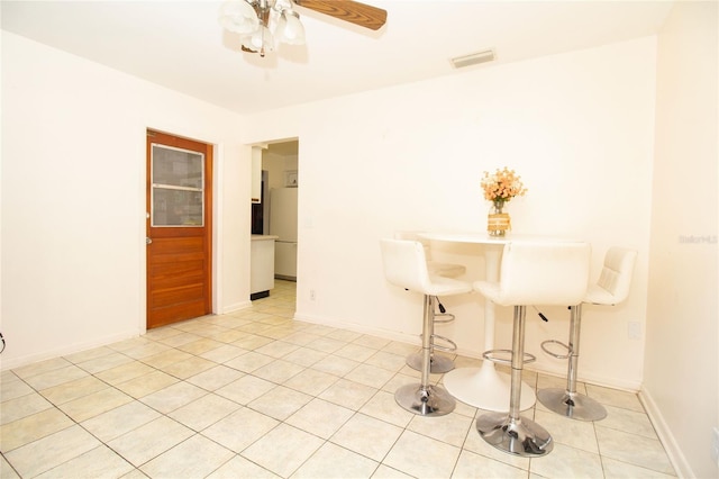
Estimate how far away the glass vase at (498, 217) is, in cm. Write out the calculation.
Edges: (498, 201), (498, 237)
Real size ≈ 25.7 cm
Apparent size = 237 - 201 = 36 px
Focal length ≈ 320 px
Depth = focal length * real size / apparent size = 320 * 25.7 / 36 = 228.4 cm
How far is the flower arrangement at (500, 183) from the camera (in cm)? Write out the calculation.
Edges: (482, 193), (523, 182)
Real size ≈ 30.5 cm
Apparent size = sqrt((523 - 482)^2 + (193 - 182)^2) = 42 px
Depth = focal length * real size / apparent size = 320 * 30.5 / 42 = 232.4 cm
